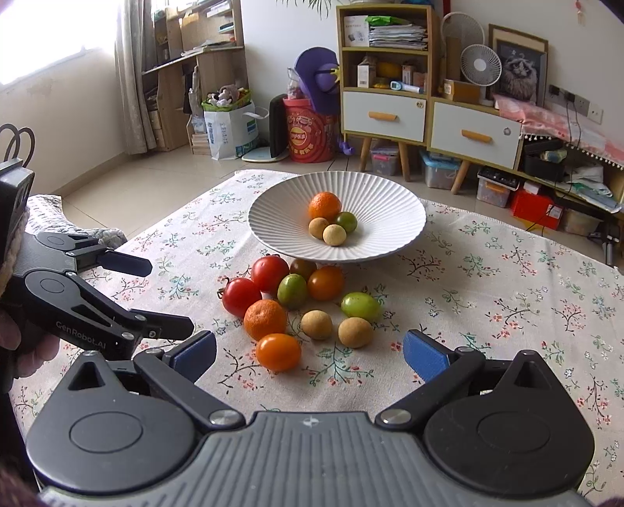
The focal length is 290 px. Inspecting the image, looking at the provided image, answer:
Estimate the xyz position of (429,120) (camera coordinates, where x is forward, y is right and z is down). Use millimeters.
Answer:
(940, 456, -551)

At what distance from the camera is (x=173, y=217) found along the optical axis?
1.391ft

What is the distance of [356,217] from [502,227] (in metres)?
0.21

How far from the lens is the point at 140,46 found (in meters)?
1.38

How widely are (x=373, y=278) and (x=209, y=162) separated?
1.56m

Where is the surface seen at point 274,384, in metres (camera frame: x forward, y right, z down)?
(0.209, -0.027, 0.092)

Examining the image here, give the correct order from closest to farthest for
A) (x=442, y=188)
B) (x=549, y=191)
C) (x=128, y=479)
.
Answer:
1. (x=128, y=479)
2. (x=549, y=191)
3. (x=442, y=188)

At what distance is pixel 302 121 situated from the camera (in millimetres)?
1263

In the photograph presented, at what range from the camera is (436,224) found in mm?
354

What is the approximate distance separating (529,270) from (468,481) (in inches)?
13.74

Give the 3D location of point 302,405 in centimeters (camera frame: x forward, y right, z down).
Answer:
(19.4, -0.5, 10.2)

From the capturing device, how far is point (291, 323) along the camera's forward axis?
255 mm

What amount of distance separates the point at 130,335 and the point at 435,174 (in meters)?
1.22

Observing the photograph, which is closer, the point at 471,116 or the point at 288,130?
the point at 471,116

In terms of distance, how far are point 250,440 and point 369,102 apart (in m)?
1.21

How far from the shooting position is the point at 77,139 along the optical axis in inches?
57.79

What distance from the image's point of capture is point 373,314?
0.23 m

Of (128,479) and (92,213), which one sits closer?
(128,479)

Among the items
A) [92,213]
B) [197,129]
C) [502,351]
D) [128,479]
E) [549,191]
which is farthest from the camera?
[197,129]

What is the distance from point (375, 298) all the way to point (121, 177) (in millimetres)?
2003

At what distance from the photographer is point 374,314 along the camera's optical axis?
9.31 inches

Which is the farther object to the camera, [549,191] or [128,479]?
[549,191]

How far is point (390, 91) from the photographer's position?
3.106 feet
